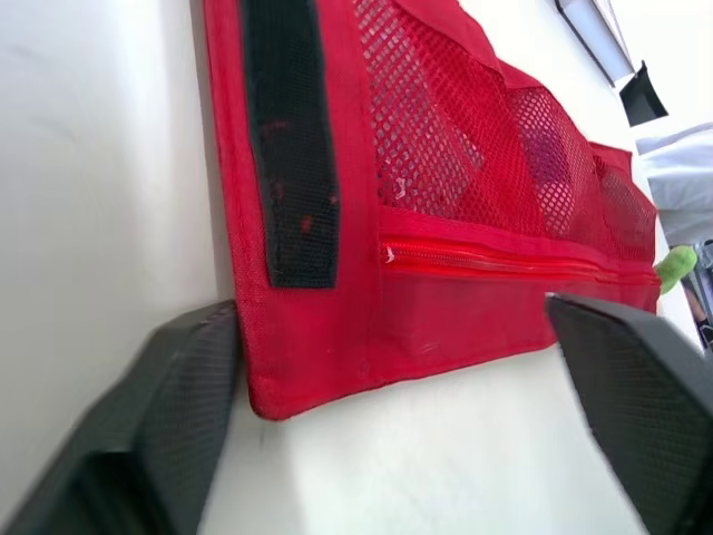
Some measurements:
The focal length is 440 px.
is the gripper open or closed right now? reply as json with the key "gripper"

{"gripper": "open"}

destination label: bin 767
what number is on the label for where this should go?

it should go to bin 767.

What's the distance to the spot at pixel (304, 399) from the camera position? [centimetres] Leave out the unit.

9.6

which one is more distant the spot at pixel (146, 324) or the spot at pixel (400, 509)

spot at pixel (400, 509)

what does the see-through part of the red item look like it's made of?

it looks like red mesh netting.

Is the spot at pixel (156, 47) farther from the camera than the spot at pixel (500, 412), or is it the other way around?

spot at pixel (500, 412)

What's the camera depth reading for the spot at (292, 146)? [centimetres] Leave out the unit.

10.1

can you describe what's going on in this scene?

a red fabric item with see-through panels and a zipper is lying on a white surface, with a dark fastening strip along one side. two dark gripper fingers reach in from the bottom corners. a few other things, including something fuzzy and green, are partly visible at the right edge.

